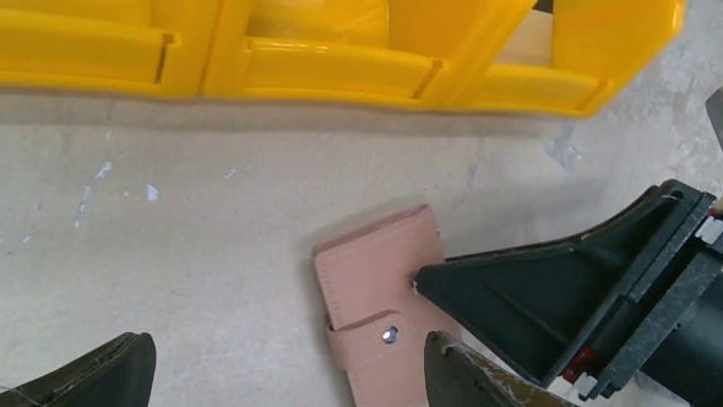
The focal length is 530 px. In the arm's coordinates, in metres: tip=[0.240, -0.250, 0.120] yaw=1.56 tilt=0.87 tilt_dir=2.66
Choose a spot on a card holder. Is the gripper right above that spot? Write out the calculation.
Card holder: at (384, 318)
Where the gripper would land: (184, 291)
Gap right in the picture: about 0.100 m
Gap up in the picture: about -0.019 m
Picture right, in the arm's axes = (cos(yaw), sin(yaw)) = (cos(1.56), sin(1.56)) = (0.011, 1.000)
Picture up, in the arm's axes = (-sin(yaw), cos(yaw)) = (-1.000, 0.011)
Move = gap right * picture right + gap up * picture up = 0.100 * (0.011, 1.000) + (-0.019) * (-1.000, 0.011) = (0.020, 0.100) m
New position = tip + move = (0.240, -0.250) + (0.020, 0.100) = (0.260, -0.150) m
Distance to move = sqrt(0.020^2 + 0.100^2) = 0.102 m
Lined up (within 0.02 m)? 0.102 >= 0.02, so no
